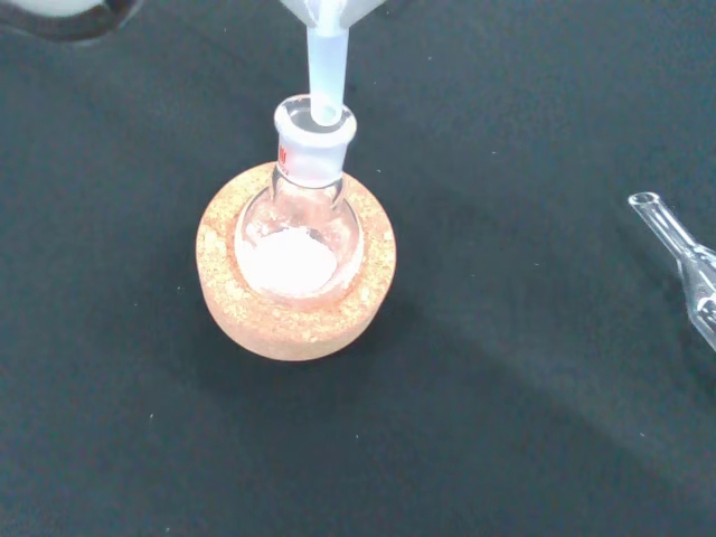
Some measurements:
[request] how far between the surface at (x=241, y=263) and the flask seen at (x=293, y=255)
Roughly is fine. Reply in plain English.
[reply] It's about 23 millimetres.
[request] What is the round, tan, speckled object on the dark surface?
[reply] It is a cork ring used as a stand.
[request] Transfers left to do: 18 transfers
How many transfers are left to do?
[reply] There are 18 transfers left to do.
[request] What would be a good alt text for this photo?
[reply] A small glass flask with white material inside sits on a cork stand on a dark surface, with a funnel in its neck.
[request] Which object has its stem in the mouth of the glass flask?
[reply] Funnel
